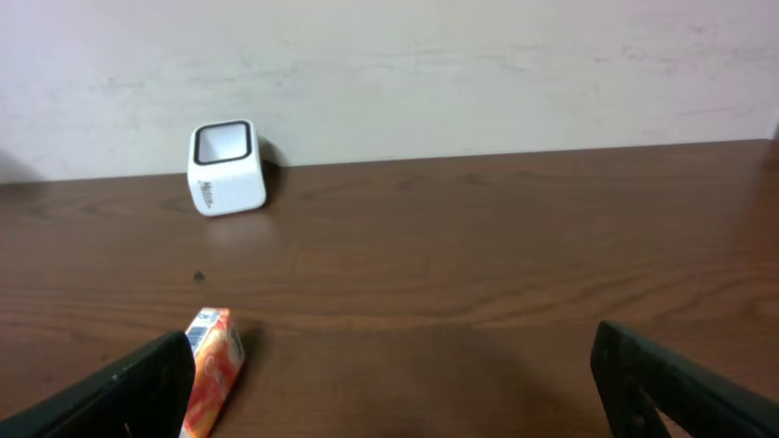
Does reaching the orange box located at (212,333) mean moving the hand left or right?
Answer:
I'm going with left.
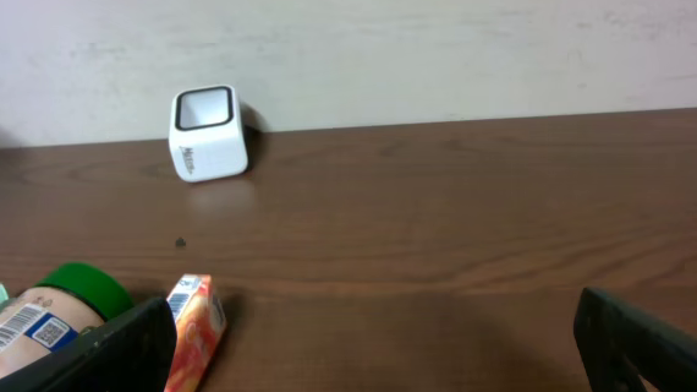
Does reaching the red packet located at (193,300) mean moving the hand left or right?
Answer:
I'm going with left.
